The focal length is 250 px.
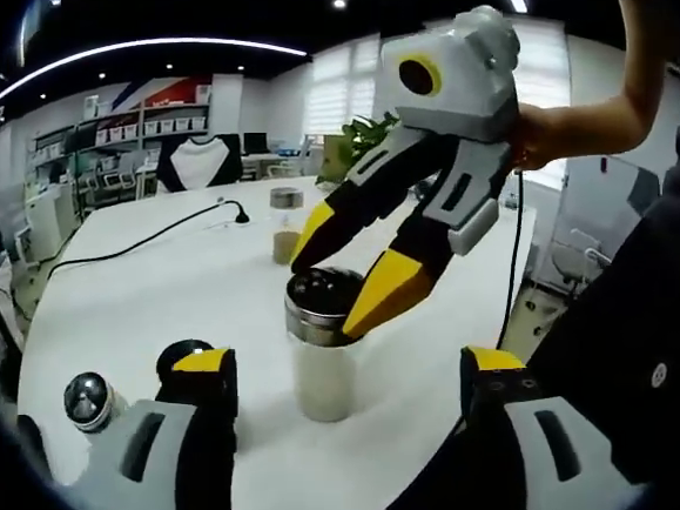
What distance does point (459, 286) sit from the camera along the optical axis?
1.269 ft

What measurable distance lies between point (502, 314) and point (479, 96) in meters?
0.330

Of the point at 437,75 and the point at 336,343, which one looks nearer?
the point at 437,75

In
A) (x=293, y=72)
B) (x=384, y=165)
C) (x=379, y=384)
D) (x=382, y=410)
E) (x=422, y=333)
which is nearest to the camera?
(x=384, y=165)

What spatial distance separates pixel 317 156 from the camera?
8.173ft

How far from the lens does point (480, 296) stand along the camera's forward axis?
0.357m

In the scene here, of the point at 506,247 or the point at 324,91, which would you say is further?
the point at 324,91

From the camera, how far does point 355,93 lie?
114.09 inches

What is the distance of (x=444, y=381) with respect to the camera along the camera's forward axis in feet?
0.695

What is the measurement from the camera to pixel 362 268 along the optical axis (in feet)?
1.403

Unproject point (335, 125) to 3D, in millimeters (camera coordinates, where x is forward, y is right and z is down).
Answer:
(3331, -86, -1931)

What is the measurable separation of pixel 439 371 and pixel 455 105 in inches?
9.50

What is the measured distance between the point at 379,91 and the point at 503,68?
323.2cm

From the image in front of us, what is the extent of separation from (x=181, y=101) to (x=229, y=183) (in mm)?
4137

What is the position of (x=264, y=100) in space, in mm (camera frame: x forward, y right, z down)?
(4354, -1649, -3261)

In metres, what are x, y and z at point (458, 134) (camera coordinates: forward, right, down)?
(0.119, 0.069, -0.070)

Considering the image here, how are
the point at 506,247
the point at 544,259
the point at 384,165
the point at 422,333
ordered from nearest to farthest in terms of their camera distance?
1. the point at 384,165
2. the point at 422,333
3. the point at 506,247
4. the point at 544,259

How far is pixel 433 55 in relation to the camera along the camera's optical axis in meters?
0.085

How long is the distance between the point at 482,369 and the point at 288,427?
16.1 centimetres

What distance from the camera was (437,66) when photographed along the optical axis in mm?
89

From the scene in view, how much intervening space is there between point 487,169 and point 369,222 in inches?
3.45

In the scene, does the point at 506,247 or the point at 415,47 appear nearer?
the point at 415,47

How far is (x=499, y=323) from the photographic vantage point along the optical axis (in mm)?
291
